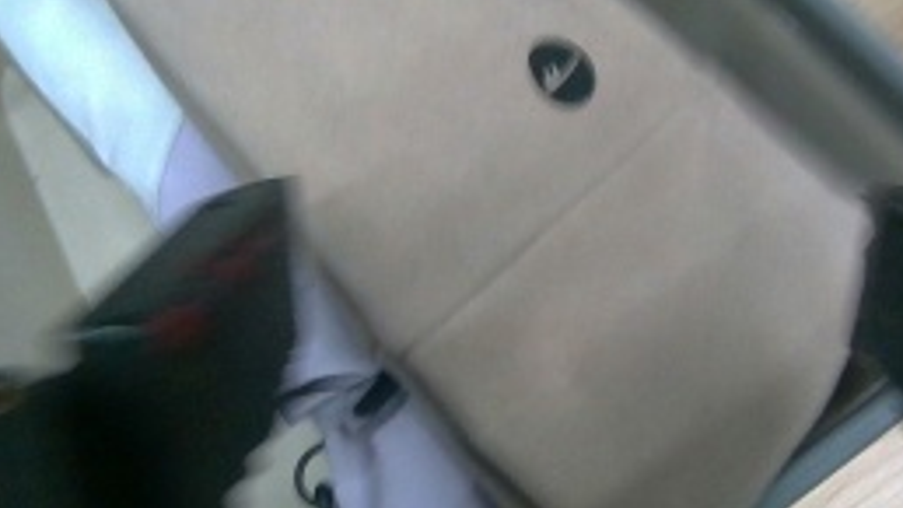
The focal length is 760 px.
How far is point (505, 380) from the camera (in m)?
0.125
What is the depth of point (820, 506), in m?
0.190
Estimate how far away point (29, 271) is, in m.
0.208
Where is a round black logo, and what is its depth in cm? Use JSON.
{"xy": [565, 78], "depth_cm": 14.6}
